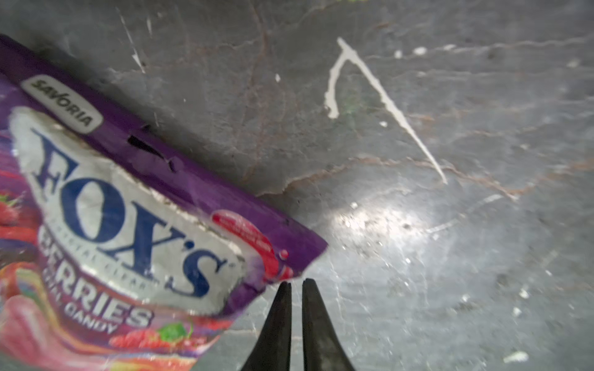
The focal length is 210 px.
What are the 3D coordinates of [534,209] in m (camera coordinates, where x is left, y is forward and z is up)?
(-0.104, 0.091, -0.014)

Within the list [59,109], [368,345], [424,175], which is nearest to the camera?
[59,109]

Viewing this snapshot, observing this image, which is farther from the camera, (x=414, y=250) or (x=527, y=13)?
(x=414, y=250)

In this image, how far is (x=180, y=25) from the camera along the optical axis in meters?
0.074

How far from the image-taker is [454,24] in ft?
0.228

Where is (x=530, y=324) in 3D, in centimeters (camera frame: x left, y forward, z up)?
(-12.9, 11.5, -7.7)

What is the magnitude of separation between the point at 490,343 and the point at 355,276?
0.307 ft

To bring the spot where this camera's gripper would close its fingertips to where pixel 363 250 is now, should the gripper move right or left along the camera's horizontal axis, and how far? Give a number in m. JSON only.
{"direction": "right", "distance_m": 0.034}

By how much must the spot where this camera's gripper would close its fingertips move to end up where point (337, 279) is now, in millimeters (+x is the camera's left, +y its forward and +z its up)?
(-23, 17, -1)

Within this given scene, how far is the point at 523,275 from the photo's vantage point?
0.104 meters

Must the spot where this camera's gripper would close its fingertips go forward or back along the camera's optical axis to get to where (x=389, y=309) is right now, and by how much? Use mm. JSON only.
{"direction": "forward", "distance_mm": 22}

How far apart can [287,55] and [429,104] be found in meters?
0.056

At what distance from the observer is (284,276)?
3.12 inches

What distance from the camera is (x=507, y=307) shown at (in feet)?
0.366

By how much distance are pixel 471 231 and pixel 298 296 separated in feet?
0.301

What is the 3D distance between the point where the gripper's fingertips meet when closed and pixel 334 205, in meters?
0.042

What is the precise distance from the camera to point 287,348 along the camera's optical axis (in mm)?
71

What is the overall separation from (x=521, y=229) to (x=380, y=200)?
0.216 feet

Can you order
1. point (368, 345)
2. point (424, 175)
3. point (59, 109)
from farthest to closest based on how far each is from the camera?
1. point (368, 345)
2. point (424, 175)
3. point (59, 109)

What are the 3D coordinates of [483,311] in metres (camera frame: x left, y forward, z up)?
(-0.102, 0.113, -0.070)

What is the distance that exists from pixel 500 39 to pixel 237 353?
201 millimetres

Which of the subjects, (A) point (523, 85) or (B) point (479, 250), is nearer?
(A) point (523, 85)

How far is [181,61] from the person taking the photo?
0.078 meters

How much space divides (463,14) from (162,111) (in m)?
0.114

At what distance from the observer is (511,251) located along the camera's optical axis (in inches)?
3.90

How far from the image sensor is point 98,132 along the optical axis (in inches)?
2.63
